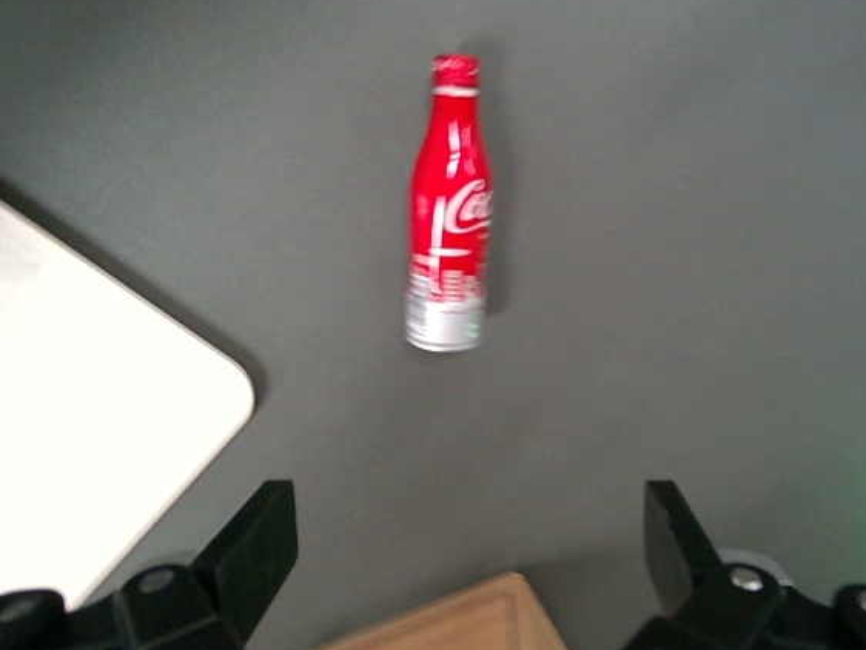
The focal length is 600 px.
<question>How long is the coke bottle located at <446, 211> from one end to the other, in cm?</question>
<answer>Around 18.2 centimeters long.</answer>
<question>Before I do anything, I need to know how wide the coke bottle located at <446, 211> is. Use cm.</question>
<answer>About 5.0 centimeters across.</answer>
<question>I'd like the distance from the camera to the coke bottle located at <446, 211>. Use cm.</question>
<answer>Approximately 35.7 centimeters.</answer>
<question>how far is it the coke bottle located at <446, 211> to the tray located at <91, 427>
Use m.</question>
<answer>Approximately 0.319 meters.</answer>
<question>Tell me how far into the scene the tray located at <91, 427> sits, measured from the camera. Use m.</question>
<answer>Somewhere near 0.436 meters.</answer>
